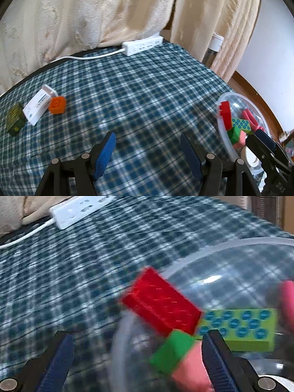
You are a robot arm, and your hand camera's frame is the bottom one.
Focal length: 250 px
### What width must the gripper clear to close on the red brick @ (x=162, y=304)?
roughly 36 millimeters

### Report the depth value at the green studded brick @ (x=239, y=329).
roughly 168 millimeters

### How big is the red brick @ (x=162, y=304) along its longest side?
roughly 63 millimeters

